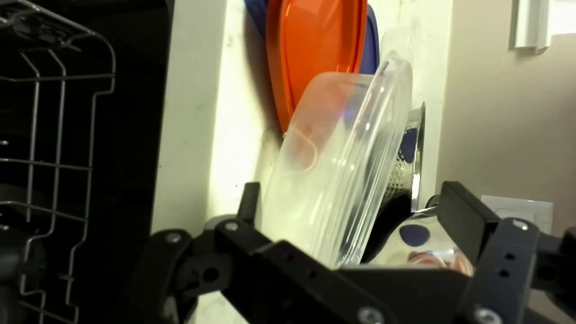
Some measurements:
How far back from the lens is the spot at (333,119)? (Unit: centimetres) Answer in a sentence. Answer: I'd say 20.2cm.
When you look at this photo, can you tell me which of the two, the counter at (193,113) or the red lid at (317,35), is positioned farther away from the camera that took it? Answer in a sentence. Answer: The red lid is further.
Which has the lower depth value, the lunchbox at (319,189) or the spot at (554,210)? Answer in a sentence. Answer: That's the lunchbox at (319,189).
